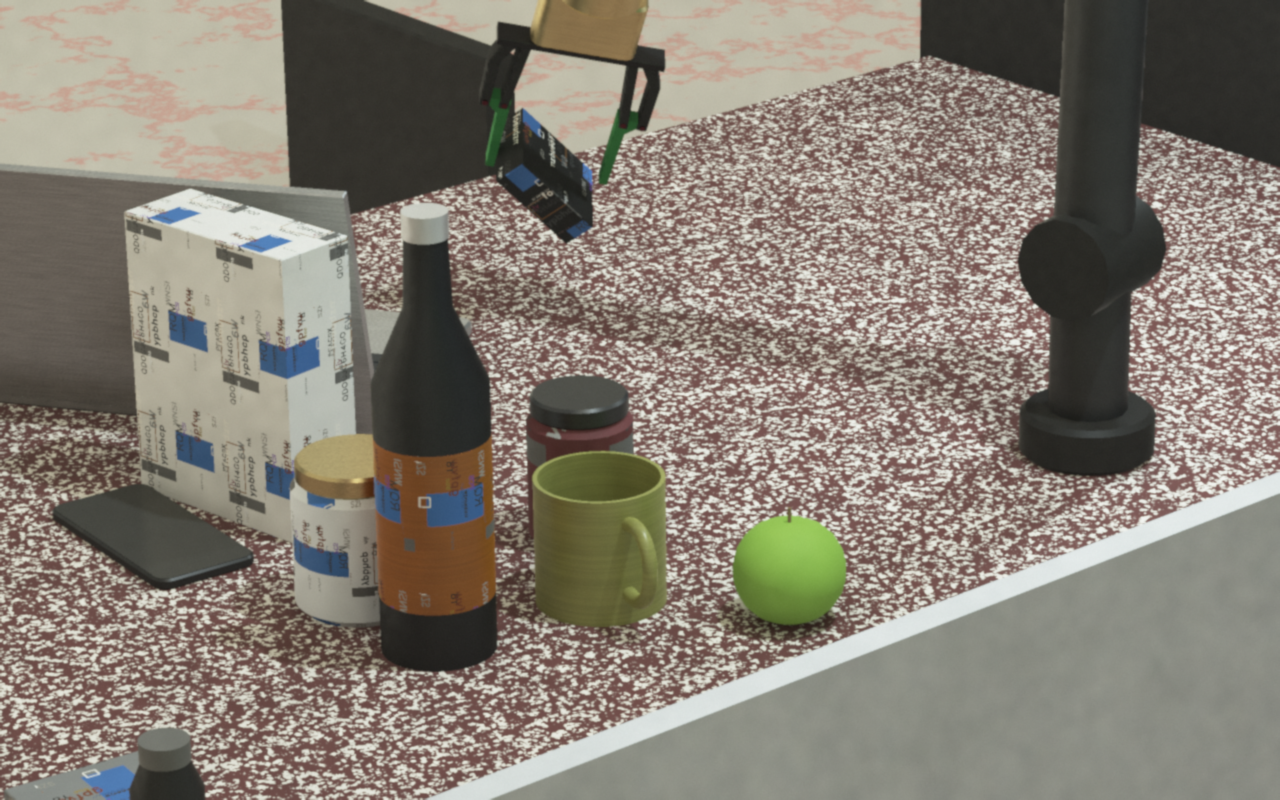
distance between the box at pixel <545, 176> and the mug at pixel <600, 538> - 55cm
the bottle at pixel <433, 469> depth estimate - 260cm
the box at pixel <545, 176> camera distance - 317cm
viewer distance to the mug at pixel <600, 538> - 269cm
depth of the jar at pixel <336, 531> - 269cm
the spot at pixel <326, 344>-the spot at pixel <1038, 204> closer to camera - The spot at pixel <326, 344>
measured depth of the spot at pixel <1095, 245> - 287cm
